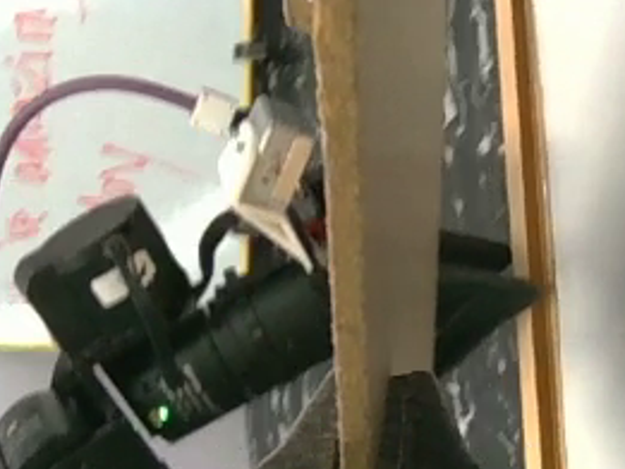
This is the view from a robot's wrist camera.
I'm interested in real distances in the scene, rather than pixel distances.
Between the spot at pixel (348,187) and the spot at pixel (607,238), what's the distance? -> Straight-line distance, the spot at pixel (348,187) to the spot at pixel (607,238): 17.7 inches.
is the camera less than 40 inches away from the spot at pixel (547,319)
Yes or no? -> yes
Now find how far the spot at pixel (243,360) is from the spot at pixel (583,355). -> Measured point to point, the spot at pixel (583,355) and the spot at pixel (243,360) are 6.9 inches apart.
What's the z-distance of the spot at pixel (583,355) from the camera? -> As far as I can tell, the spot at pixel (583,355) is 21.0 inches from the camera.
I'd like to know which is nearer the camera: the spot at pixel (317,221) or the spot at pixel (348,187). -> Between the spot at pixel (317,221) and the spot at pixel (348,187), the one that comes first in depth is the spot at pixel (348,187).
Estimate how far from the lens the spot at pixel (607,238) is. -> The camera is separated from the spot at pixel (607,238) by 20.2 inches.
